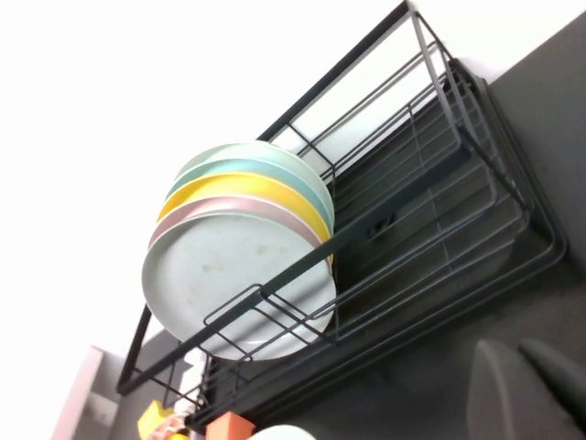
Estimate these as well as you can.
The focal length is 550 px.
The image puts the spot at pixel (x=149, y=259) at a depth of 51.5 cm.
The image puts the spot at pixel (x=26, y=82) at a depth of 65.1 cm.
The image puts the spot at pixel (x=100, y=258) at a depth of 84.2 cm.
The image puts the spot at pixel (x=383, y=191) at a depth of 63.0 cm.
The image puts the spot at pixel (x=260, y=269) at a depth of 52.0 cm.
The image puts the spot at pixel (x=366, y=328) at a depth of 51.0 cm.
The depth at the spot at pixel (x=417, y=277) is 50.7 cm.
